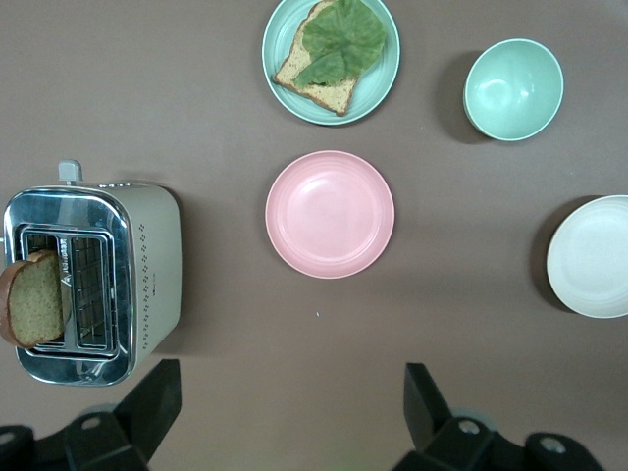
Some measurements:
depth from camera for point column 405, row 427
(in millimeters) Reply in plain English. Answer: Relative to the camera, point column 405, row 427 sits at a depth of 672 millimeters.
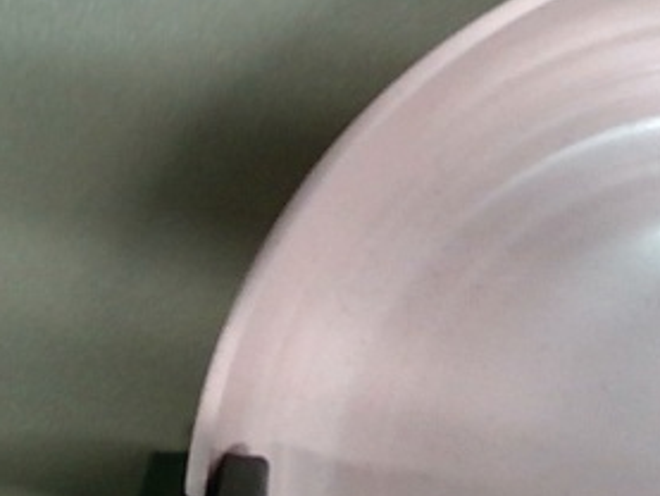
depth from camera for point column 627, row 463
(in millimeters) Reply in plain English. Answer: Relative to the camera, point column 627, row 463 sits at a depth of 185 millimeters.
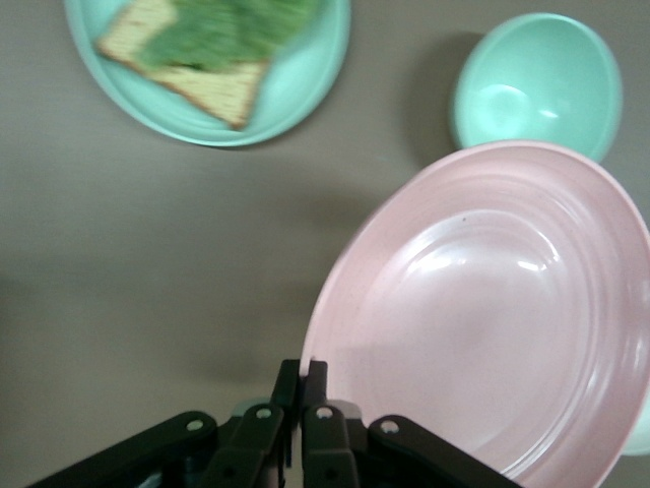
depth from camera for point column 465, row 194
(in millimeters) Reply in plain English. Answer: Relative to the camera, point column 465, row 194 sits at a depth of 159 millimeters.
